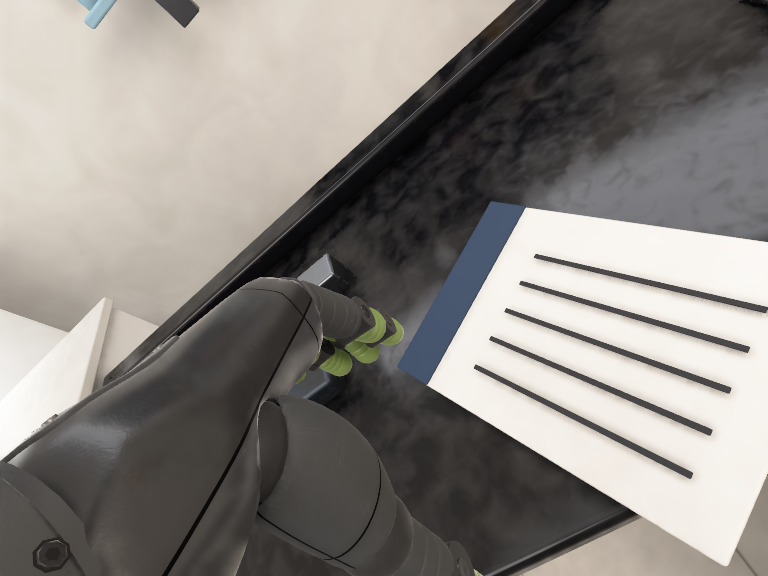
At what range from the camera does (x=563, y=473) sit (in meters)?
0.423

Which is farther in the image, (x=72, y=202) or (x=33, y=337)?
(x=72, y=202)

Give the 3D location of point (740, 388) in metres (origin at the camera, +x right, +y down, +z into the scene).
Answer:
(0.304, 0.086, 0.364)

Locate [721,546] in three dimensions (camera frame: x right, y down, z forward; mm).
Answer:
(260, 199, 328)

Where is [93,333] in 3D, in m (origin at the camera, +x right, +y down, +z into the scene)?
(-0.796, 0.125, 1.170)

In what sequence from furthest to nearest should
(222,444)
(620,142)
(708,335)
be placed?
(620,142) → (708,335) → (222,444)

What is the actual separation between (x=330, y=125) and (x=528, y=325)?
1952mm

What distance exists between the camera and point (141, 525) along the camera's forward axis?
0.207ft

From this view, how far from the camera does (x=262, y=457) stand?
0.089 m

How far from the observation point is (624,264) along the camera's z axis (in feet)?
1.550

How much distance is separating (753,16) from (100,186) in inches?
95.24

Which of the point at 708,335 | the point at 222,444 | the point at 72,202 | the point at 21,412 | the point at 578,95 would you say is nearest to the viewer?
the point at 222,444

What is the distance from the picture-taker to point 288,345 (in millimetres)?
114

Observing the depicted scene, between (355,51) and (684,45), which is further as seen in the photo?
(355,51)

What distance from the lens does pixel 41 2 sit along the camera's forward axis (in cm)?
158.2

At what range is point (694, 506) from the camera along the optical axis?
34.8 centimetres

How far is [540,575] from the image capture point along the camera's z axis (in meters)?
1.052

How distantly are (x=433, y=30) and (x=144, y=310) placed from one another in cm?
229.3

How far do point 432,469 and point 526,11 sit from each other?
0.745 metres

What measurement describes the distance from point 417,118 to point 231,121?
1558 millimetres

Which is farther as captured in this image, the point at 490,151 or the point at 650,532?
the point at 650,532

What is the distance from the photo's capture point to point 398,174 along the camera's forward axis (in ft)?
2.697

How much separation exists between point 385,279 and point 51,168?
2.063 meters
